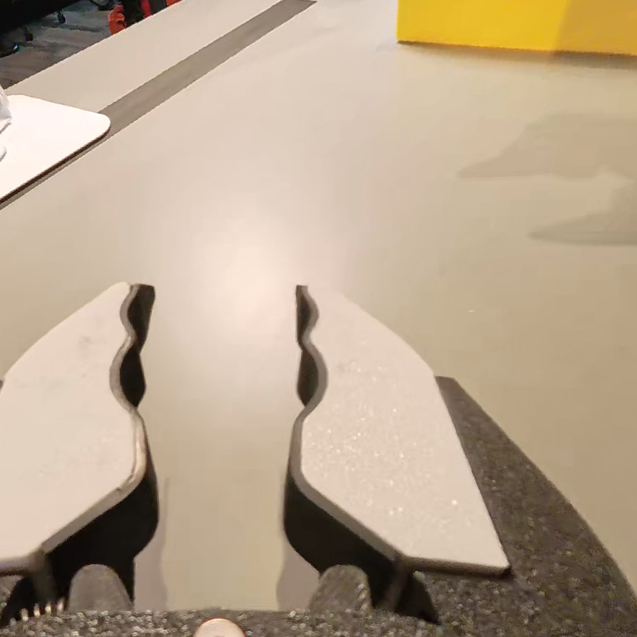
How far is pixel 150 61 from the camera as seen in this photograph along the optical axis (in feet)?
1.59

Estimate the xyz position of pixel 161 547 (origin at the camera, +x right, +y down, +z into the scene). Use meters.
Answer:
(-0.058, 0.083, 0.164)

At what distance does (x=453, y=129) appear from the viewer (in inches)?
14.60

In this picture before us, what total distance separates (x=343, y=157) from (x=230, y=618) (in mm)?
332

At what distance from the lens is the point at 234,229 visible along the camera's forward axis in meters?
0.29

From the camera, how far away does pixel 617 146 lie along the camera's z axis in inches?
13.85

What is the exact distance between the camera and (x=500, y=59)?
1.486 ft

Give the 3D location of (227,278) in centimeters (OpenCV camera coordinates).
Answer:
(-5.3, -2.2, 26.1)

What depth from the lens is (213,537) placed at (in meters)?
0.17

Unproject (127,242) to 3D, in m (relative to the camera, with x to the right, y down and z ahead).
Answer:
(-0.121, -0.048, 0.282)

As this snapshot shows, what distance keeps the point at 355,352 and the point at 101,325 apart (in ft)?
0.18

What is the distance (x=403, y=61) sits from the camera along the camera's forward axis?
45.9cm

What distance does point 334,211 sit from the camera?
0.999 feet

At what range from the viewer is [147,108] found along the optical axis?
1.344ft
